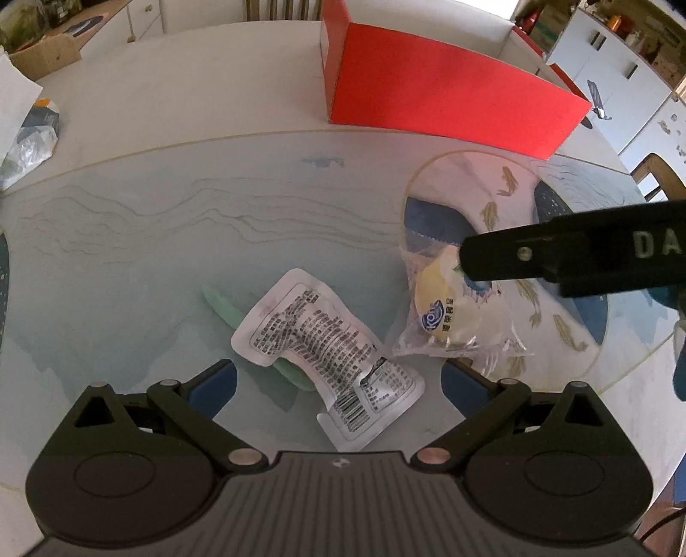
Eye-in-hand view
### What distance is pixel (546,137) from the camera at? Give it in inches.
Pixel (546,137) is at a depth of 11.3 inches.

### Which lies at a shorter distance from the camera: pixel (150,136) or the pale green strip at (223,309)?
Comparing pixel (150,136) and the pale green strip at (223,309), the smaller distance from the camera belongs to the pale green strip at (223,309).

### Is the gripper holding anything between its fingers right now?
No, nothing is gripped

### Tell me the distance between the pale green strip at (223,309) and the flat silver sachet at (330,364). Give it in inches.
Measured in 3D, the distance from the pale green strip at (223,309) to the flat silver sachet at (330,364) is 3.0 inches.

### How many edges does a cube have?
Twelve

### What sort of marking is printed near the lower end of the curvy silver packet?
A black barcode

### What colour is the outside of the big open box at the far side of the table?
The outside of the box is red.

